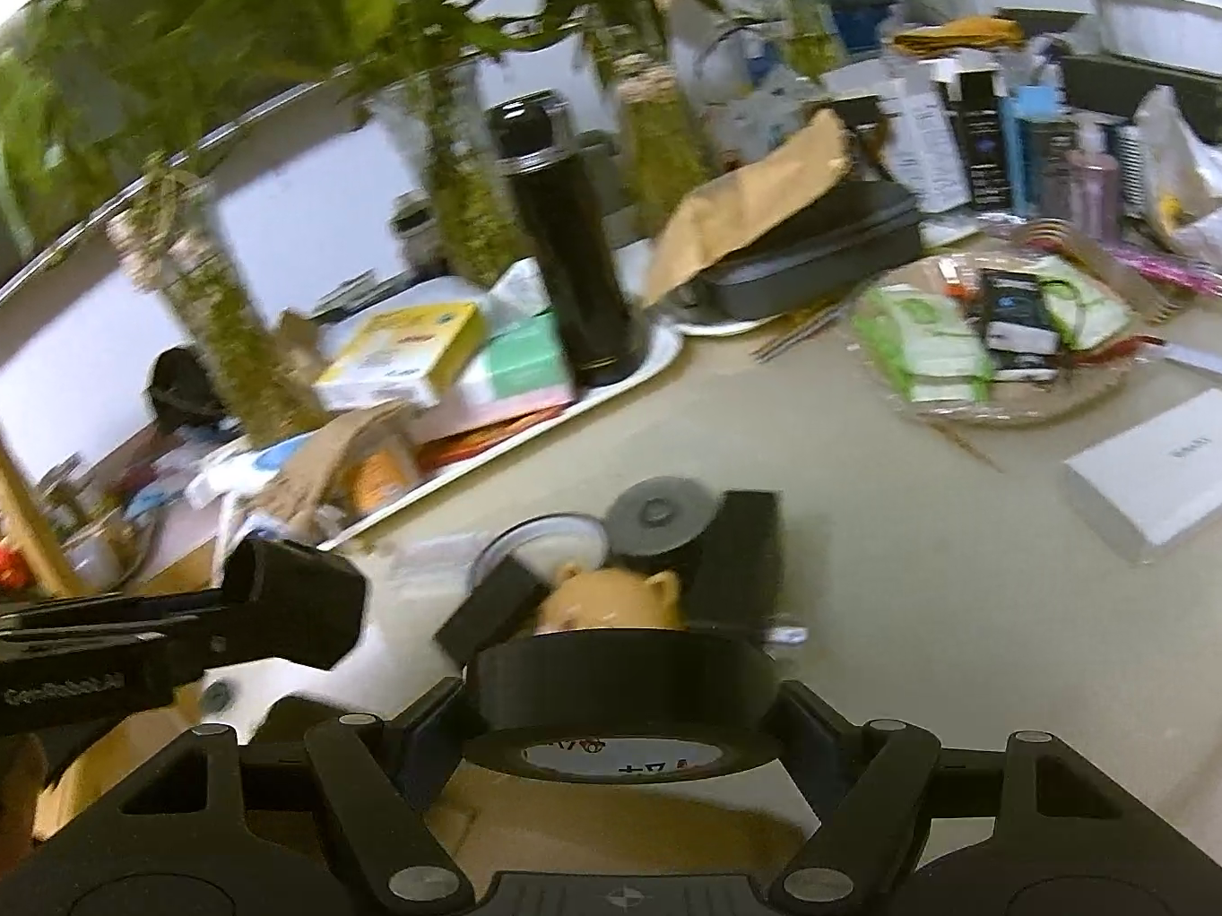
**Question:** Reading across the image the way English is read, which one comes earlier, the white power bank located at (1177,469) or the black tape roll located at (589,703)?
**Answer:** the black tape roll

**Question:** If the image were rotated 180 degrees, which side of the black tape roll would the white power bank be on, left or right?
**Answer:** left

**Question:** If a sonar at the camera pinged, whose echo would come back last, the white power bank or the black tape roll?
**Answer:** the white power bank

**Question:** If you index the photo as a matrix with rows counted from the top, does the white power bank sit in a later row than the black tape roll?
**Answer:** no

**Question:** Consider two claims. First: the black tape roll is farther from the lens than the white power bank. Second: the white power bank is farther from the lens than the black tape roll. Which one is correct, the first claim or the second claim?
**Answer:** the second claim

